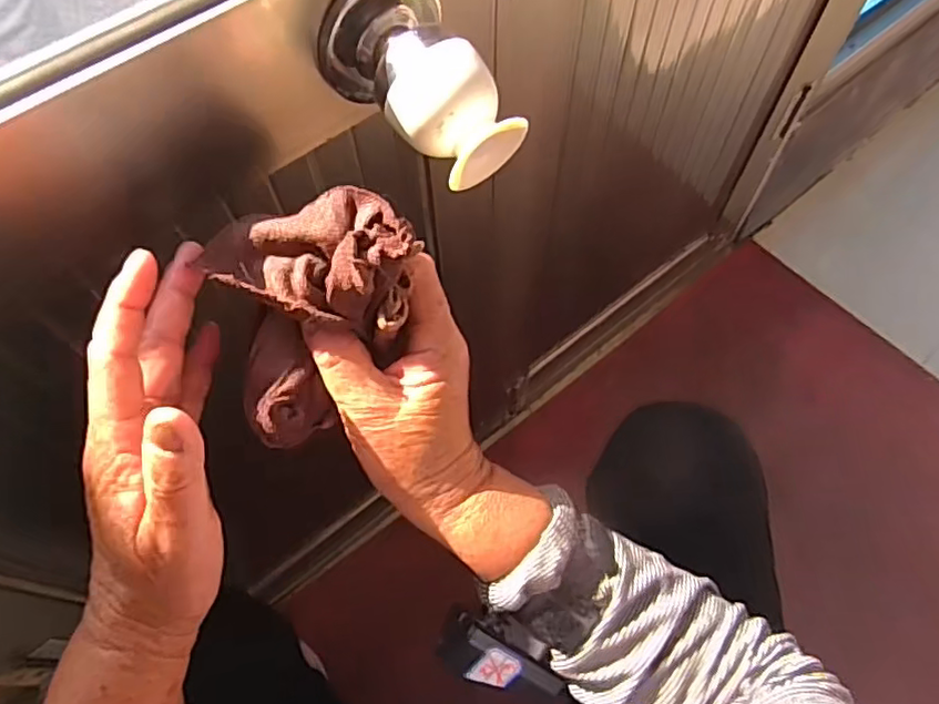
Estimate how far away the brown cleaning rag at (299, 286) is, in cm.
32.3
